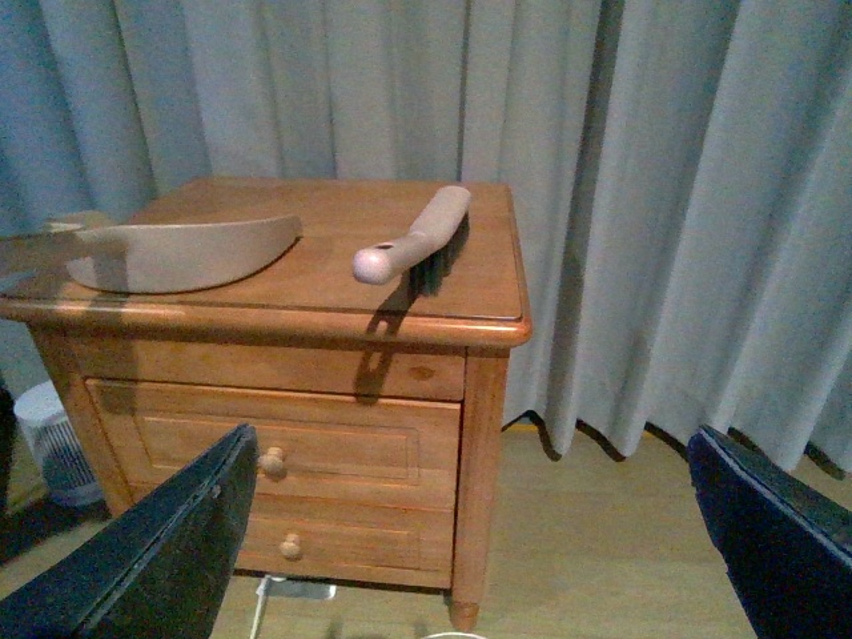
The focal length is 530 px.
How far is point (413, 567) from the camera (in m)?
0.65
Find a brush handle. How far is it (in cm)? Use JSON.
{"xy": [380, 262], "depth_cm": 31.4}
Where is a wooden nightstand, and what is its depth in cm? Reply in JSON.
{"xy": [368, 386], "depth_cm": 49.0}
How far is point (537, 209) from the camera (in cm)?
81.6
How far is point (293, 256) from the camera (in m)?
0.54
